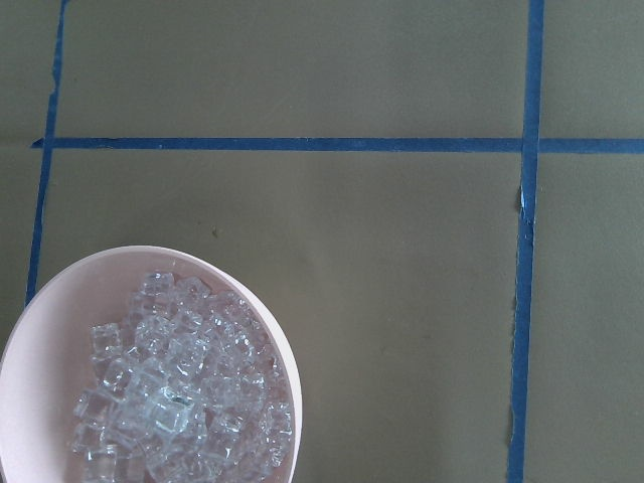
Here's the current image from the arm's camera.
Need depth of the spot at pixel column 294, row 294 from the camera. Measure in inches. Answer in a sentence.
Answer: The camera sees the spot at pixel column 294, row 294 at a depth of 14.2 in.
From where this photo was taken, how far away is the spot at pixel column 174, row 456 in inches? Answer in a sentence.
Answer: In camera coordinates, the spot at pixel column 174, row 456 has a depth of 12.7 in.
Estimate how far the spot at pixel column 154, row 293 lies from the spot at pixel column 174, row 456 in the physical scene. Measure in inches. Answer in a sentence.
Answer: As the crow flies, the spot at pixel column 174, row 456 to the spot at pixel column 154, row 293 is 4.5 in.
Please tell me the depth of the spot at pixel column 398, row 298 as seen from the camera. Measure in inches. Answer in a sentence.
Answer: The photo places the spot at pixel column 398, row 298 at a depth of 13.5 in.
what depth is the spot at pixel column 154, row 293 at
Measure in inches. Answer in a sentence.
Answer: From where the picture was taken, the spot at pixel column 154, row 293 is about 13.1 in away.
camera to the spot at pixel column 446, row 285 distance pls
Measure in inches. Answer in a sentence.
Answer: The camera is separated from the spot at pixel column 446, row 285 by 13.2 in.
